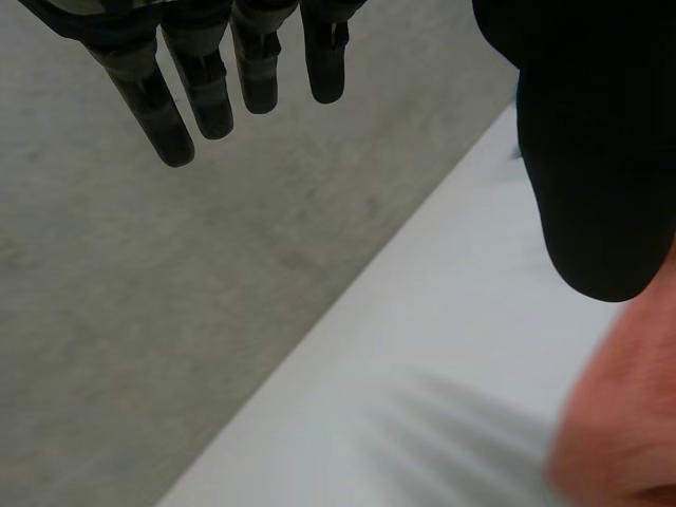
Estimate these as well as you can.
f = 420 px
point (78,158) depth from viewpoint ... 0.614 m
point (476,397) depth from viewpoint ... 0.320 m
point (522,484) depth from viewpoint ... 0.243 m
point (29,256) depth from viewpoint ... 0.589 m
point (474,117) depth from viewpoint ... 0.875 m
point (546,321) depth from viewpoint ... 0.327 m
